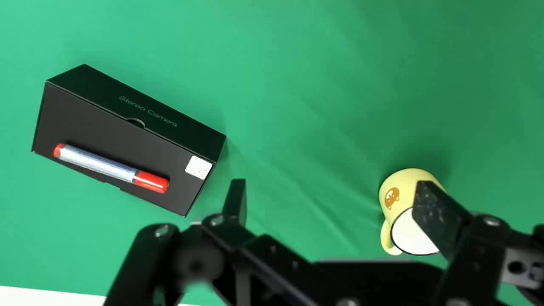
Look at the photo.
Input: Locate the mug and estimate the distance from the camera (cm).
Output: 408,185, 42 cm
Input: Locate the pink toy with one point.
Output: Pink toy not visible
